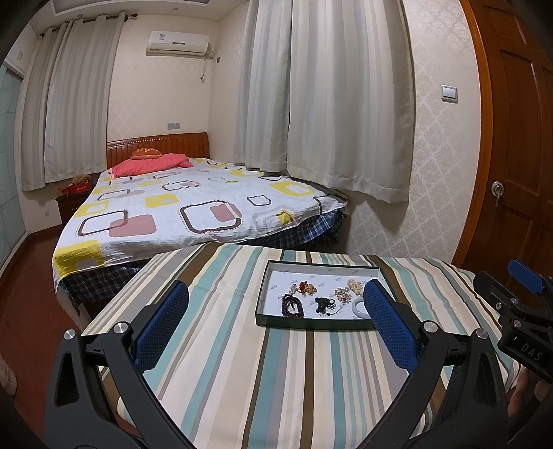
<question>Along the viewing direction, how far away is pixel (170, 157)?
A) 52.2 inches B) 80.9 inches</question>
<answer>B) 80.9 inches</answer>
<question>Q: distance between pixel (162, 91) and pixel (368, 176)?
A) 102.7 inches B) 57.1 inches</question>
<answer>A) 102.7 inches</answer>
<question>I want to know how far pixel (428, 89) is from the camera.
A) 14.7 inches B) 27.1 inches C) 50.1 inches</question>
<answer>B) 27.1 inches</answer>
<question>Checking: how far is pixel (368, 176) from my camera right now?
A) 20.4 inches B) 41.7 inches</question>
<answer>B) 41.7 inches</answer>
<question>So how far away from us is pixel (162, 91) in this picture?
A) 80.0 inches B) 160.4 inches</question>
<answer>A) 80.0 inches</answer>
<question>camera to pixel (378, 174) distance pls
A) 9.5 inches B) 19.1 inches C) 38.3 inches D) 4.7 inches</question>
<answer>C) 38.3 inches</answer>
<question>How far from the camera would you say pixel (227, 397) is?
A) 9.6 inches B) 6.0 inches</question>
<answer>A) 9.6 inches</answer>
<question>Tell me how far into the scene pixel (248, 382) sits, measured from the camera.
A) 5.7 inches B) 11.0 inches</question>
<answer>B) 11.0 inches</answer>
